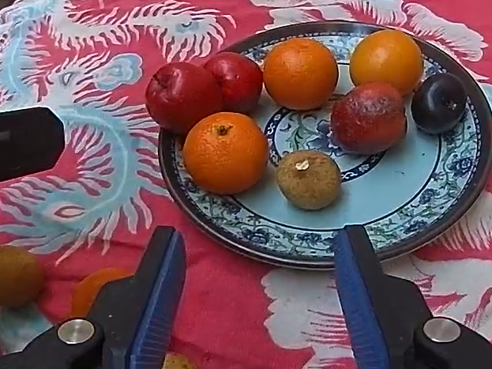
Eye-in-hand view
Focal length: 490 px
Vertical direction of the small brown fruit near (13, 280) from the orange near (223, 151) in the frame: down
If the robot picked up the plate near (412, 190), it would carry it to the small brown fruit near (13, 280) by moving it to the left in the frame.
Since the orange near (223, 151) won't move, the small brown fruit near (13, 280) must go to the right in the image to meet it.
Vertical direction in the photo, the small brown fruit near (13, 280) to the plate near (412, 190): up.
